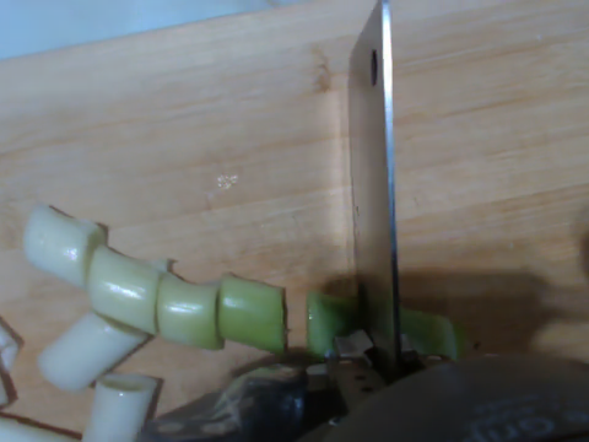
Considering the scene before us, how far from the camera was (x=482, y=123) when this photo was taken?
22.1cm

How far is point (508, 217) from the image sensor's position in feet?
0.73

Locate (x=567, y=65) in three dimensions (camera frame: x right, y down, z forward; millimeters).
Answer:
(106, -60, 222)

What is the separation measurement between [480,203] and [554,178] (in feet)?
0.10

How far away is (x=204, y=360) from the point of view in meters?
0.22

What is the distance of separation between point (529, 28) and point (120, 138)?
16.3cm

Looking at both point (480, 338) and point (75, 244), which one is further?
point (480, 338)

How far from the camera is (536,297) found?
0.23m

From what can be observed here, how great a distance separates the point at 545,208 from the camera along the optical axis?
22.5 cm

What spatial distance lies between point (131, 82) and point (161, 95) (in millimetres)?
12

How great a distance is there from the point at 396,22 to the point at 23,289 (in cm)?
17.9

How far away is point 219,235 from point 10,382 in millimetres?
102

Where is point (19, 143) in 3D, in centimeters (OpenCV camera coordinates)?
(-10.7, -3.0, 21.2)

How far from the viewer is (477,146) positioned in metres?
0.22

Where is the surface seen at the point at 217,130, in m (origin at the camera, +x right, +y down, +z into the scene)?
(-0.030, -0.035, 0.215)

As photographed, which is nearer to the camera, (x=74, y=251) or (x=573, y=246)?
(x=74, y=251)

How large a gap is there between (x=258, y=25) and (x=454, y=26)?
0.08 m

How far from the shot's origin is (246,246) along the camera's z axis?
21.8 centimetres

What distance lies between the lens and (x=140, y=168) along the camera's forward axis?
0.704 ft

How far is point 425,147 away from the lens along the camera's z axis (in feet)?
0.72
